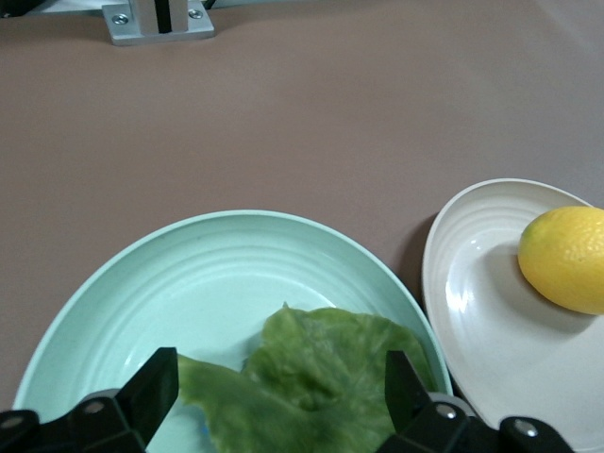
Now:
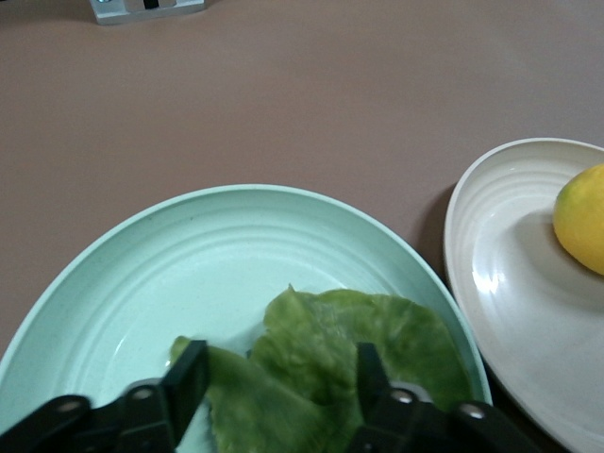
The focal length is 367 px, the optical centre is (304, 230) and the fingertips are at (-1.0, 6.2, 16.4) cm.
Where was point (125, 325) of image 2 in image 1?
[135, 333]
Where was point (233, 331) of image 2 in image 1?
[233, 342]
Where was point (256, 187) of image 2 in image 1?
[258, 213]
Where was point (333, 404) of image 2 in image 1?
[318, 410]
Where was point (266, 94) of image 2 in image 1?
[268, 122]
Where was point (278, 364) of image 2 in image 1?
[272, 374]
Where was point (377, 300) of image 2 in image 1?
[361, 319]
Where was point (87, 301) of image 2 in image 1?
[102, 310]
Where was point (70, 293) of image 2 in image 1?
[89, 303]
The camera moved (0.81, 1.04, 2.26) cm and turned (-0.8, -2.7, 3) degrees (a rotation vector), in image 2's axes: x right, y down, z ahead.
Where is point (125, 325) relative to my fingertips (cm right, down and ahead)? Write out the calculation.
Match in image 1: (135, 333)
Lens distortion: small
With the camera's turn undone = (135, 333) rotated by (0.8, 2.7, -3) degrees = (161, 334)
Disparity in x = 161 - 125 = 36 px
Pixels from centre = 161 - 304 = -143 px
Depth = (focal length * move right - pixels from centre * move ahead) / disparity = (367 * 0.81 - (-143) * 2.26) / 36 = (297.27 - (-323.18)) / 36 = 620.45 / 36 = 17.2 cm
Right of the camera = (x - centre x) * depth / focal length = (125 - 304) * 17.2 / 367 = -8.4 cm
Down from the camera = (y - centre y) * depth / focal length = (325 - 230) * 17.2 / 367 = 4.5 cm
Offset = (right, down, depth) - fingertips = (-8.4, 4.5, 17.2) - (-1.0, 6.2, 16.4) = (-7.4, -1.7, 0.8) cm
Would the fingertips close on that exact spot? no
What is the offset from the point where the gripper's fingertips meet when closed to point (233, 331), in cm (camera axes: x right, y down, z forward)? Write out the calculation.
Match in image 1: (233, 342)
Lens distortion: small
With the camera's turn undone = (233, 342) rotated by (0.8, 2.7, -3) degrees = (257, 339)
Disparity in x = 257 - 233 = 24 px
Pixels from centre = 257 - 304 = -47 px
Depth = (focal length * move right - pixels from centre * move ahead) / disparity = (367 * 0.81 - (-47) * 2.26) / 24 = (297.27 - (-106.22)) / 24 = 403.49 / 24 = 16.8 cm
Right of the camera = (x - centre x) * depth / focal length = (233 - 304) * 16.8 / 367 = -3.3 cm
Down from the camera = (y - centre y) * depth / focal length = (331 - 230) * 16.8 / 367 = 4.6 cm
Offset = (right, down, depth) - fingertips = (-3.3, 4.6, 16.8) - (-1.0, 6.2, 16.4) = (-2.3, -1.6, 0.4) cm
Would the fingertips close on that exact spot? maybe
